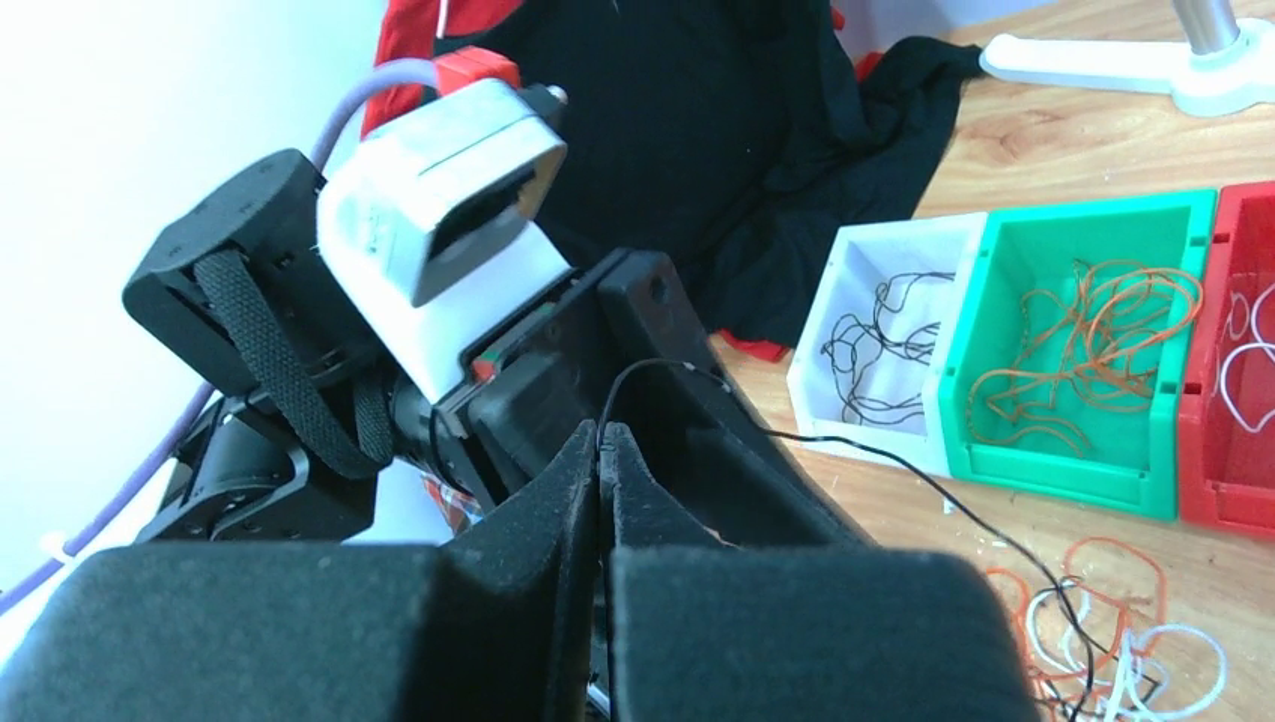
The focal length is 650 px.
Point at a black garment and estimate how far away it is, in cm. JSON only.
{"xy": [737, 151], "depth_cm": 64.4}
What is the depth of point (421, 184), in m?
0.134
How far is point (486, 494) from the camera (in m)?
0.177
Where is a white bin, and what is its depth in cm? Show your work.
Position in the image: (883, 251)
Endpoints: (865, 442), (898, 222)
Size in the image = √((898 − 865)² + (442 − 222)²) = 222 px
True size ≈ 17.3 cm
Depth = focal length × true size ÷ size in the image = 650 × 17.3 ÷ 222 = 50.7 cm
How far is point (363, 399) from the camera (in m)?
0.226
